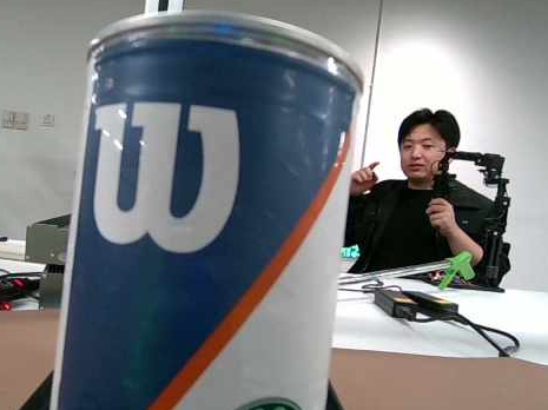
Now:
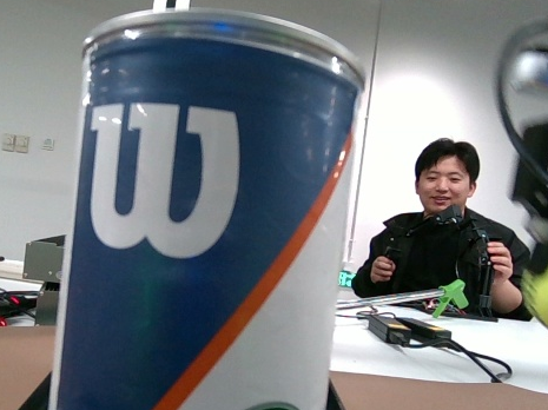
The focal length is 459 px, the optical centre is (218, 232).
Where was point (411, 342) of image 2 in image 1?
[418, 316]
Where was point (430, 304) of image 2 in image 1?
[436, 276]
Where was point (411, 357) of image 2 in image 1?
[418, 331]
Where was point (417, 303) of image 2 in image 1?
[423, 275]
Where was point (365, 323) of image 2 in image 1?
[371, 297]
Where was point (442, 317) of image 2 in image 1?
[448, 289]
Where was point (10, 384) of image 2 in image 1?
[14, 371]
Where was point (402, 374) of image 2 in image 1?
[408, 349]
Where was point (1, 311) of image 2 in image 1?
[5, 294]
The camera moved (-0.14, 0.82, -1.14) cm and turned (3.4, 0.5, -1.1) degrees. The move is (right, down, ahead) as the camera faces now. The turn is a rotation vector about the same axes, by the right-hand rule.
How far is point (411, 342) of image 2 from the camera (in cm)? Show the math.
Match in image 1: (418, 316)
Lens distortion: small
With the camera's turn undone = (418, 316) rotated by (-3.4, -0.5, 1.1) degrees = (414, 348)
Parallax in y = 348 - 342 = 6 px, too small to triangulate
Depth by eye ~ 81.8 cm
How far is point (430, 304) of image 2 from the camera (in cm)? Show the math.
Match in image 1: (436, 276)
Lens distortion: small
With the camera's turn undone = (436, 276) rotated by (-3.4, -0.5, 1.1) degrees = (432, 308)
Parallax in y = 308 - 304 = 4 px, too small to triangulate
Depth by eye ~ 118.4 cm
